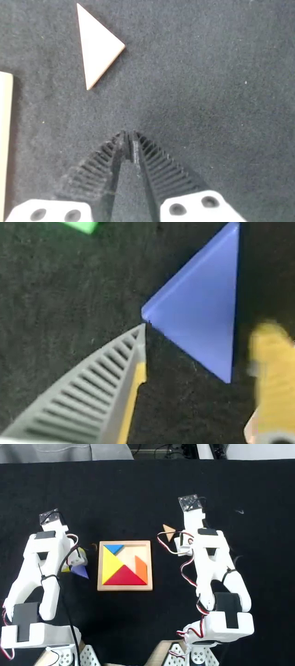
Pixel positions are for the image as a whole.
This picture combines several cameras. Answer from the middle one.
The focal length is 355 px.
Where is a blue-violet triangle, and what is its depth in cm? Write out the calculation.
Pixel: (200, 303)
Edges: (152, 296), (235, 301)
Span in pixels = √((235 - 152)² + (301 - 296)²) = 83 px
Real span ≈ 3.0 cm
Depth = focal length × real span / span in pixels = 355 × 3.0 / 83 = 12.8 cm
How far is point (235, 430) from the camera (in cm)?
15.6
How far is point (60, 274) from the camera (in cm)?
12.6
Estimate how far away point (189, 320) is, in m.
0.128
